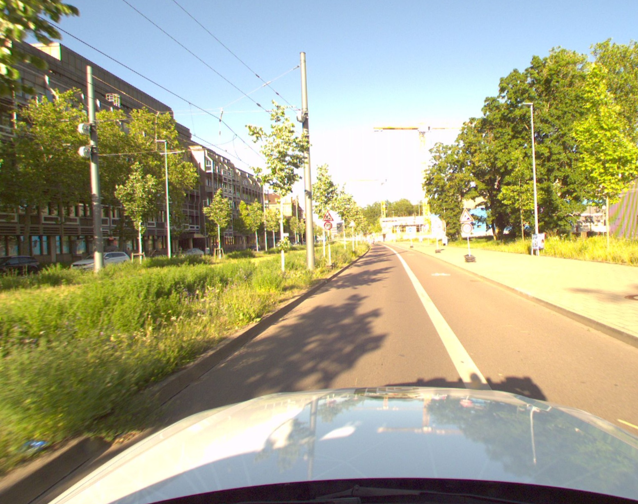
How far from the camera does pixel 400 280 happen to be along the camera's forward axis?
1433cm

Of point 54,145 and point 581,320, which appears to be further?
point 54,145

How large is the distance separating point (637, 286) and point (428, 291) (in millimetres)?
5152

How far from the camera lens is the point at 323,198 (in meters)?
23.5

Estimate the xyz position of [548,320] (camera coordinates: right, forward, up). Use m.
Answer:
(4.11, 6.61, -1.22)

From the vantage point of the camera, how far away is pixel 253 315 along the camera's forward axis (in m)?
6.95

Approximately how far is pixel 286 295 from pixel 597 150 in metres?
16.2

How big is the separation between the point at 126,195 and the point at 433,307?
2199 centimetres

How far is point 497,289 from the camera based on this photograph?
1090cm

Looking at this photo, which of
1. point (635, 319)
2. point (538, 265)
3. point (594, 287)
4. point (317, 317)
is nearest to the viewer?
point (635, 319)

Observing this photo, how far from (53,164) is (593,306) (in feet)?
127

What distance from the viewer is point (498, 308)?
26.2ft

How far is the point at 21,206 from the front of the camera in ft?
126

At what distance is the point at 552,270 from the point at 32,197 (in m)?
36.8

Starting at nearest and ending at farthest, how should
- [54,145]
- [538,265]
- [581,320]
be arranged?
[581,320], [538,265], [54,145]

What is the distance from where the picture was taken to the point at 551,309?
7602 millimetres

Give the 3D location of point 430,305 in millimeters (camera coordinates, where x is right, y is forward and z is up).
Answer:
(2537, 8699, -1199)

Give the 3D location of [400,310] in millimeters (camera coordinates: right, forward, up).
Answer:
(1761, 8321, -1234)

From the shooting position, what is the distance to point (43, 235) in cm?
4656

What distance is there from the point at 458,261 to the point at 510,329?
637 inches

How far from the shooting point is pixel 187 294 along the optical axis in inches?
377

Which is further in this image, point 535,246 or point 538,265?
point 535,246

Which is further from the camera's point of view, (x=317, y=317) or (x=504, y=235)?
(x=504, y=235)
